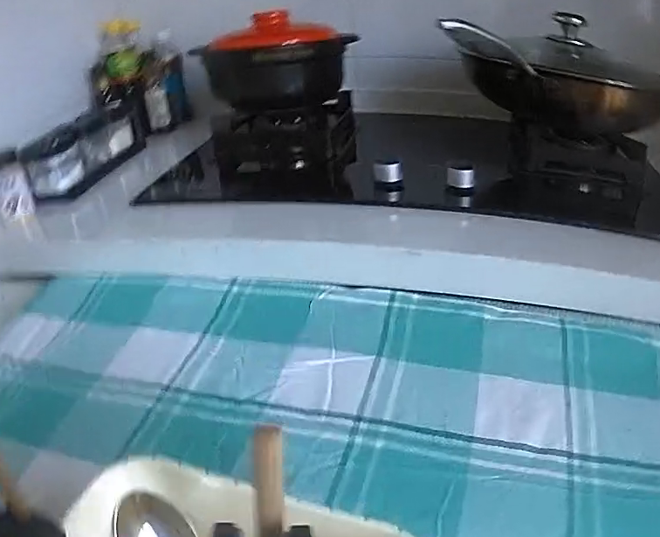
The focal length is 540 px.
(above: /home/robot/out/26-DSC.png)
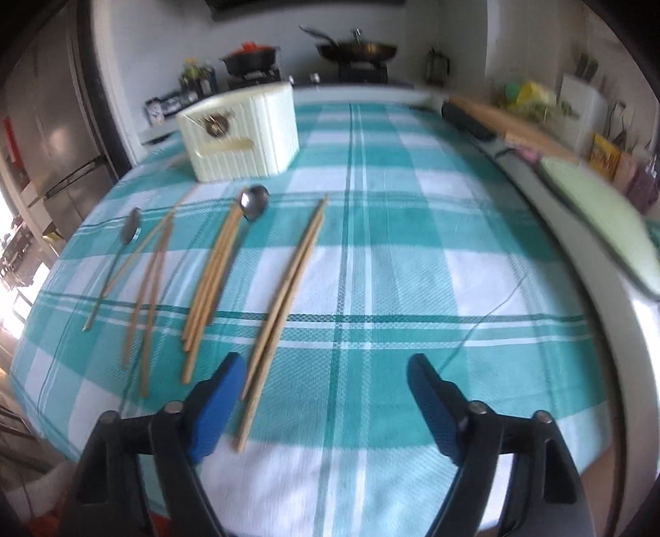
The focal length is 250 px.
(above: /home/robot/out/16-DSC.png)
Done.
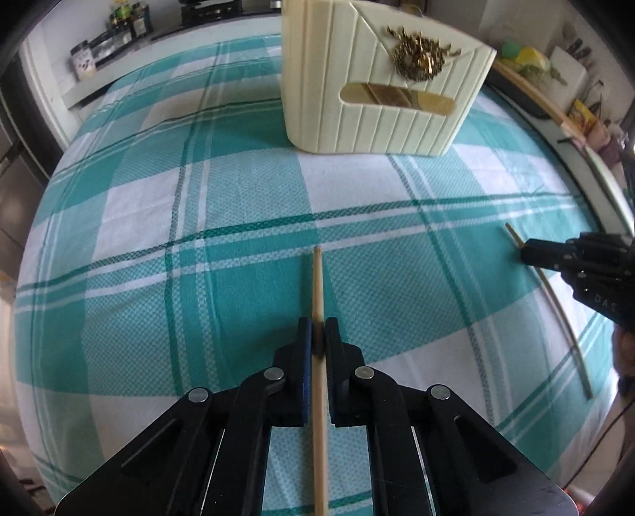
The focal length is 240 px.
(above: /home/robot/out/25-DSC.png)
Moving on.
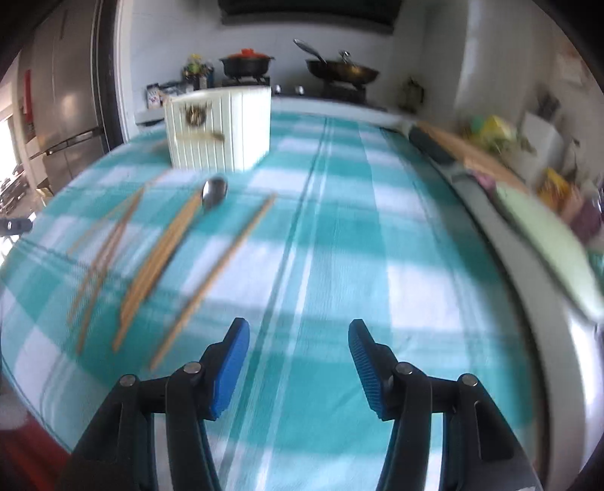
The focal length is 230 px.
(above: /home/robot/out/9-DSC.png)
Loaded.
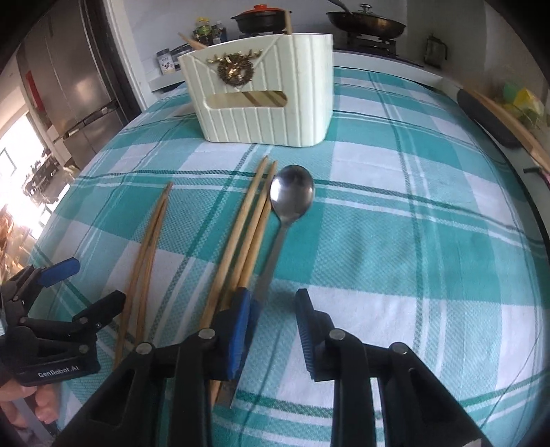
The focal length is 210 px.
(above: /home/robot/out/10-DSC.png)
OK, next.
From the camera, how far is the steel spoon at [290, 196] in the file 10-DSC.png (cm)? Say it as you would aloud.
Sixteen centimetres.
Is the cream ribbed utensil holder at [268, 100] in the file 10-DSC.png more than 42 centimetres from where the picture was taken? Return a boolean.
False
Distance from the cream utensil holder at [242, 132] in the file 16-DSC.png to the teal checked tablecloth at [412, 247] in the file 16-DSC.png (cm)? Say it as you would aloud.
Twenty-six centimetres.
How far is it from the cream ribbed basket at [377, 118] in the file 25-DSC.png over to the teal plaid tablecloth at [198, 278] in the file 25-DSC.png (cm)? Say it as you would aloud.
Seventeen centimetres.
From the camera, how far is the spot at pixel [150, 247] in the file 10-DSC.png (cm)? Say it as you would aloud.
Seventeen centimetres.
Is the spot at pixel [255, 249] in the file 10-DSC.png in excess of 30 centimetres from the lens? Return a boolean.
False
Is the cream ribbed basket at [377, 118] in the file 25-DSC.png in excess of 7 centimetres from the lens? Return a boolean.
True
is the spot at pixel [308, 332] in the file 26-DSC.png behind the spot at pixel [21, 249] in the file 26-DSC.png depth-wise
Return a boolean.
False
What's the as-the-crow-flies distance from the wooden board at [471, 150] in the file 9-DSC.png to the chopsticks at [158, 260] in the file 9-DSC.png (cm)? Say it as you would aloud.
Sixty-two centimetres.
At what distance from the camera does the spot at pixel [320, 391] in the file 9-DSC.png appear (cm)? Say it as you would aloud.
Thirteen centimetres.
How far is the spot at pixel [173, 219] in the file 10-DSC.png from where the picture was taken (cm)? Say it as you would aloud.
Eighteen centimetres.
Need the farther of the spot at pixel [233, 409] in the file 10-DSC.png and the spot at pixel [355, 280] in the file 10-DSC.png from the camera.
The spot at pixel [355, 280] in the file 10-DSC.png.
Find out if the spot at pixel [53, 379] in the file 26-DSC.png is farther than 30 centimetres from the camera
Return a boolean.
True
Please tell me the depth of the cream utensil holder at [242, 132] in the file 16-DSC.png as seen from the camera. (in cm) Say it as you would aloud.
Twenty-eight centimetres.
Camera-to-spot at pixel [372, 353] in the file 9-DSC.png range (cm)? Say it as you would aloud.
Nine centimetres.
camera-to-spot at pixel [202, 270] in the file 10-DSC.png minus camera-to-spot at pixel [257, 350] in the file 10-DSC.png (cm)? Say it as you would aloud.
Three centimetres.
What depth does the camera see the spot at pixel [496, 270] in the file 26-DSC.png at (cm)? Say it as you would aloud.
Fifty-two centimetres.
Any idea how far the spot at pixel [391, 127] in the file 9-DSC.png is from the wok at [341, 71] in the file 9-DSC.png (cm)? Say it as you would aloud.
Thirty-two centimetres.
